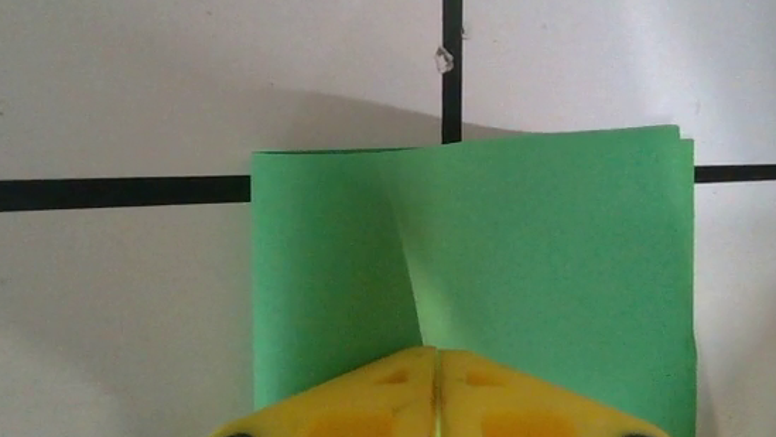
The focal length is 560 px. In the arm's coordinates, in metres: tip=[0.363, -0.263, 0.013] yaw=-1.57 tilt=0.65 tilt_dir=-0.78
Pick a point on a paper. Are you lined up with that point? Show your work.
Paper: pixel (532, 251)
Where the gripper would land if it went straight down: (425, 369)
Gap right in the image ≈ 0.021 m
Gap up in the image ≈ 0.019 m
Image right, in the arm's axes = (cos(yaw), sin(yaw)) = (cos(-1.57), sin(-1.57)) = (0.001, -1.000)
Image up, in the arm's axes = (-sin(yaw), cos(yaw)) = (1.000, 0.001)
Move = gap right × image right + gap up × image up = 0.021 × (0.001, -1.000) + 0.019 × (1.000, 0.001) = (0.019, -0.021) m
Target = tip + move = (0.363, -0.263) + (0.019, -0.021) = (0.382, -0.284) m
Length of the move = √(0.019² + (-0.021)²) = 0.028 m
Lined up (within 0.02 m)? 0.028 ≥ 0.02, so no
